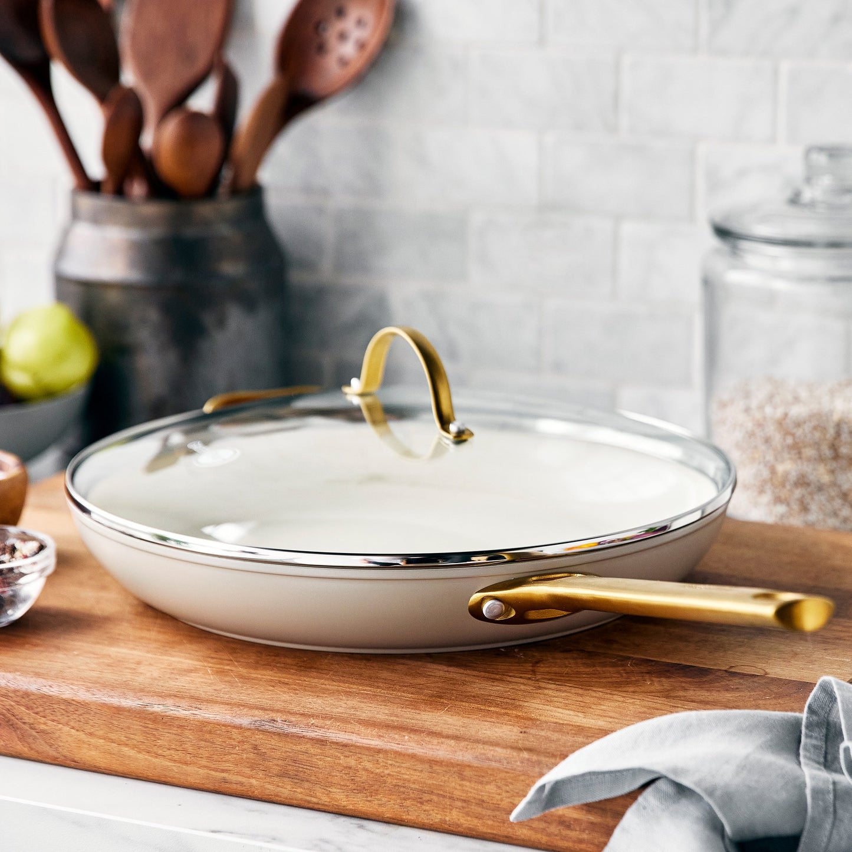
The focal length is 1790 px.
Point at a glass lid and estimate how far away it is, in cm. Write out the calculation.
Position in the image: (394, 478)
Edge pixels: (67, 478), (732, 473)
Size in the image = √((732 - 67)² + (478 - 473)²) = 665 px
Physical size ≈ 30.5 cm
Depth = focal length · physical size / size in the image = 1790 · 30.5 / 665 = 82.1 cm
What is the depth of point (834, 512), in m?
1.004
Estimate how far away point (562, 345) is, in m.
1.202
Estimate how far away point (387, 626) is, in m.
0.760
